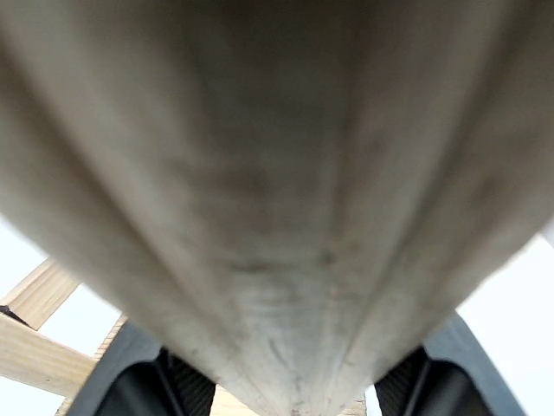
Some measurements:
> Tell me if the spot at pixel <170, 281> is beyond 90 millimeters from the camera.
No.
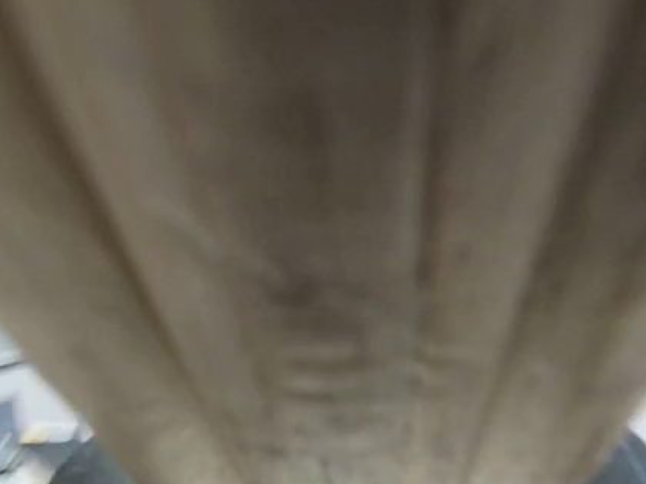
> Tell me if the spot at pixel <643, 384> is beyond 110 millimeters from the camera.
No.
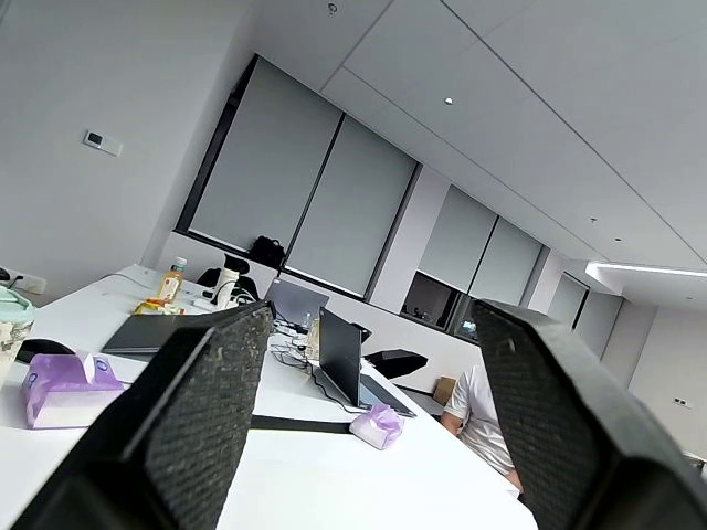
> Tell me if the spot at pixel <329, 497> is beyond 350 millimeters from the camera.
Yes.
